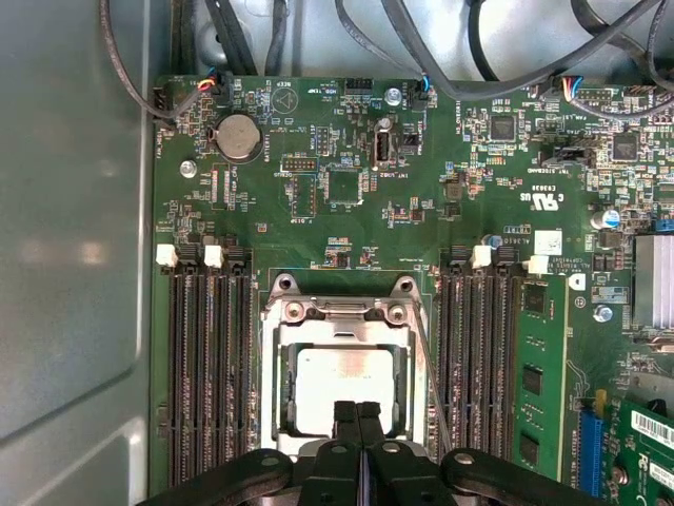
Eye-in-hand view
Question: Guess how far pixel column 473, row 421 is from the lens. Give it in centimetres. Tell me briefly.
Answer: Roughly 19.2 centimetres from the viewpoint.

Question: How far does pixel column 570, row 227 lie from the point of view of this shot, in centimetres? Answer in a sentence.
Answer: The camera is 19.4 centimetres from pixel column 570, row 227.

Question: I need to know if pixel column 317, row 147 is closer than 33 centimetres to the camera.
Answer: yes

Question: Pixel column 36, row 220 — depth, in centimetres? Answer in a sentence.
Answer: Its depth is about 12.3 centimetres.

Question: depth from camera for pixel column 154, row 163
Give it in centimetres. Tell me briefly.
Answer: About 19.4 centimetres.

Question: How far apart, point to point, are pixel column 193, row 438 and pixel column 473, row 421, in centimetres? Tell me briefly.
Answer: 13.0 centimetres

